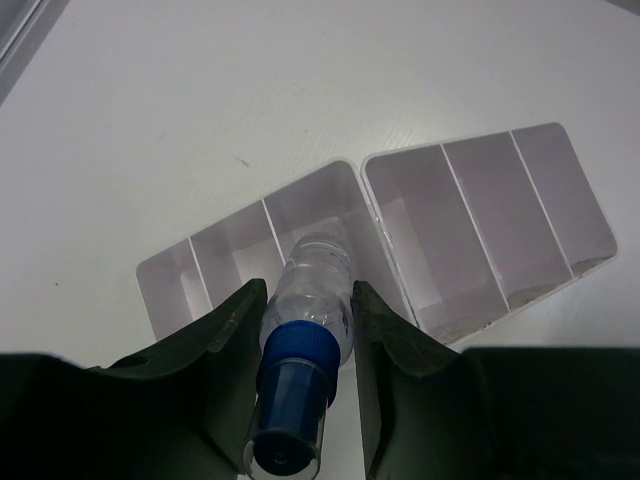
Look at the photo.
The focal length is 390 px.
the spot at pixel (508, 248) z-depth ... 10.8 inches
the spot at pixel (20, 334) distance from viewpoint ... 12.2 inches
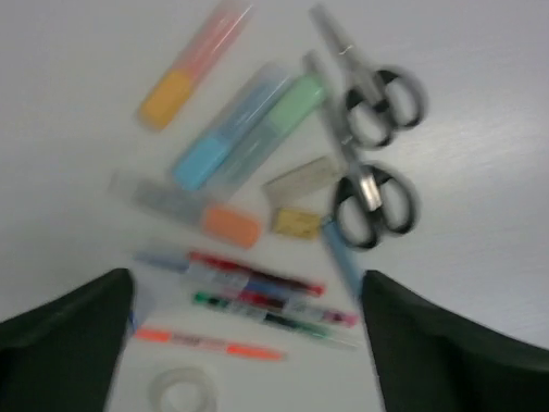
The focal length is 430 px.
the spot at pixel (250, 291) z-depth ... 13.3 inches
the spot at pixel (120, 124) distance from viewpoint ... 12.9 inches
